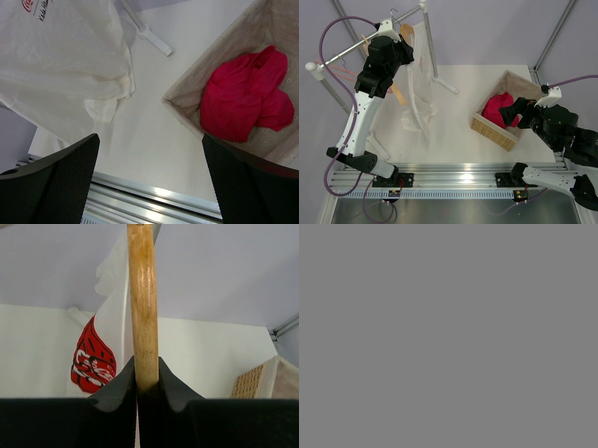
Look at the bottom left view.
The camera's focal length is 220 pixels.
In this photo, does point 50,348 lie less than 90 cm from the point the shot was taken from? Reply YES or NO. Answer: YES
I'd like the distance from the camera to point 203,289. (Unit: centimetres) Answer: 66.4
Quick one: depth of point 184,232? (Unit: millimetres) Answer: 487
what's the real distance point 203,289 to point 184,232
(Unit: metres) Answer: 0.217
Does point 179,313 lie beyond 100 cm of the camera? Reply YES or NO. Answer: NO
